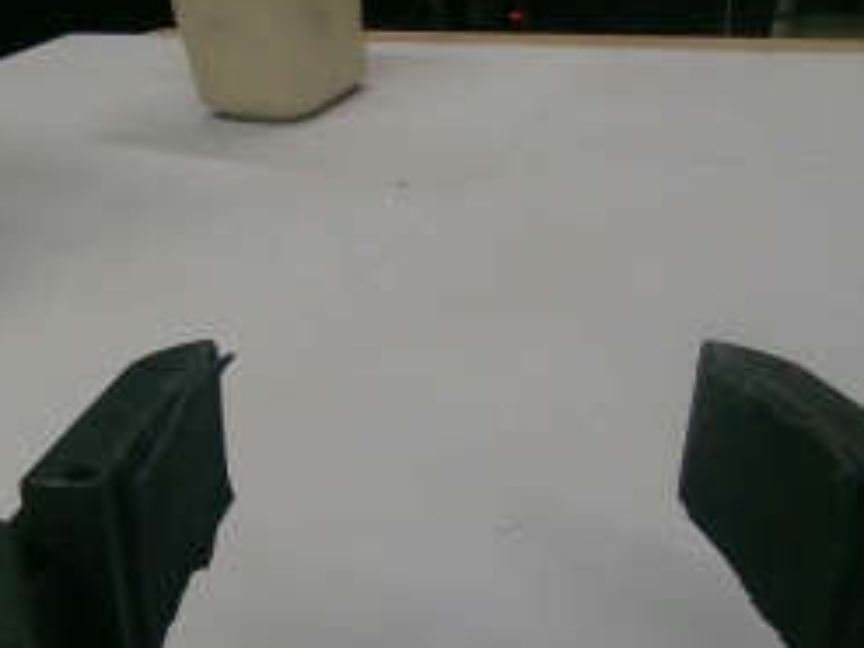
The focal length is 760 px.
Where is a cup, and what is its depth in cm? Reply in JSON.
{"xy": [267, 36], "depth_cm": 37.7}
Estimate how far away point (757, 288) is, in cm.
22.9
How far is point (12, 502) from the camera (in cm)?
19.7
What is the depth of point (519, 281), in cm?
24.9
